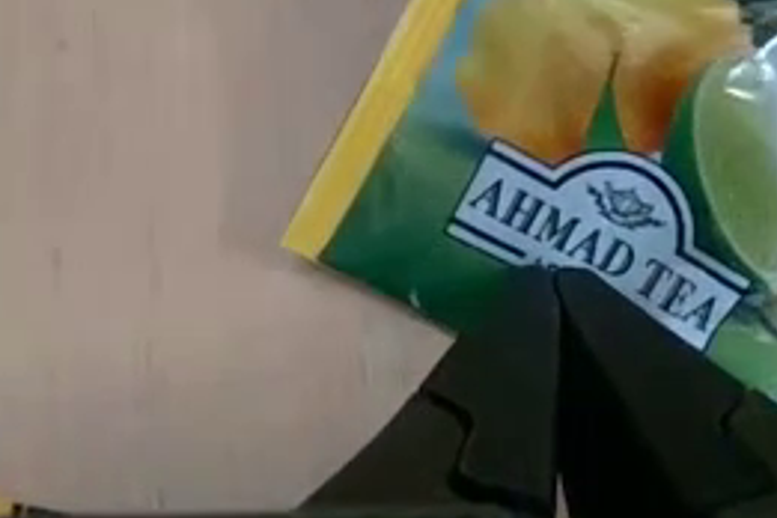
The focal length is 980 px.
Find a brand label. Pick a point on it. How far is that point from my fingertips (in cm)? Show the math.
Where the fingertips would meet: at (565, 309), depth ≈ 10.9 cm
Brand label: at (564, 215), depth ≈ 11.5 cm
Ahead = object depth - fingertip depth = 11.5 - 10.9 = 0.6 cm
Right of the fingertips ≈ 0.0 cm
Down from the fingertips ≈ -1.0 cm
Total distance = √(ahead² + right² + down²) = √(0.6² + 0.0² + (-1.0)²) = 1.2 cm
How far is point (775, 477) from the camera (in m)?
0.063
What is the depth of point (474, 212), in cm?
11.7
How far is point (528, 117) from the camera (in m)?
0.114
